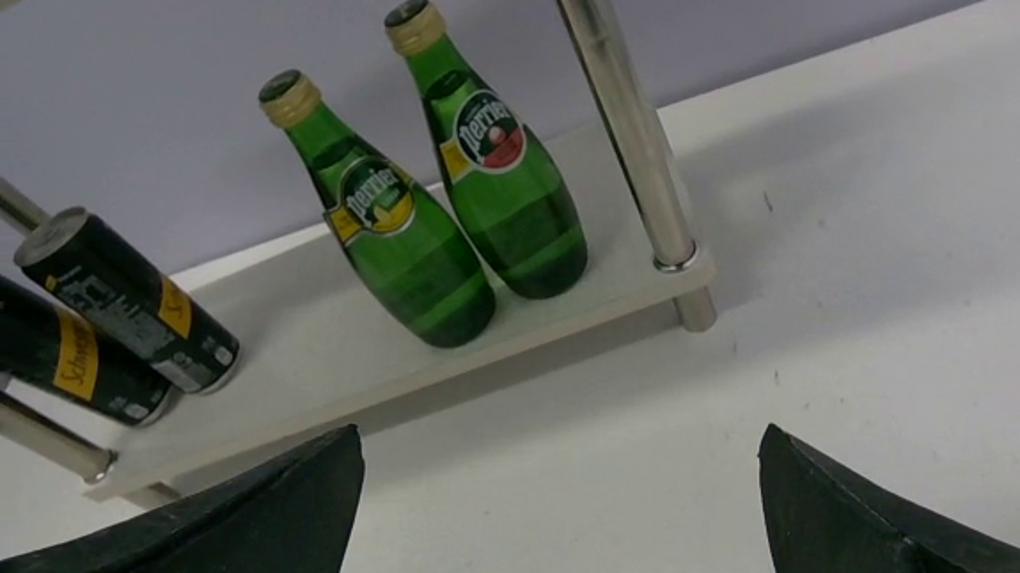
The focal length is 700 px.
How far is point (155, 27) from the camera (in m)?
0.589
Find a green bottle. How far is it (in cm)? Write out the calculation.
Location: (400, 240)
Edge pixels: (277, 76), (473, 338)
Span in pixels = √((473 - 277)² + (338 - 76)²) = 327 px
Actual span ≈ 18.5 cm
Depth = focal length × actual span / span in pixels = 700 × 18.5 / 327 = 39.6 cm
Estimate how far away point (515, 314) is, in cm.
45.7
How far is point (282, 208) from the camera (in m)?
0.738
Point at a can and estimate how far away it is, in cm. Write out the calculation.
Location: (77, 258)
Edge pixels: (108, 334), (156, 270)
Span in pixels = √((156 - 108)² + (334 - 270)²) = 80 px
Actual span ≈ 5.3 cm
Depth = focal length × actual span / span in pixels = 700 × 5.3 / 80 = 46.4 cm
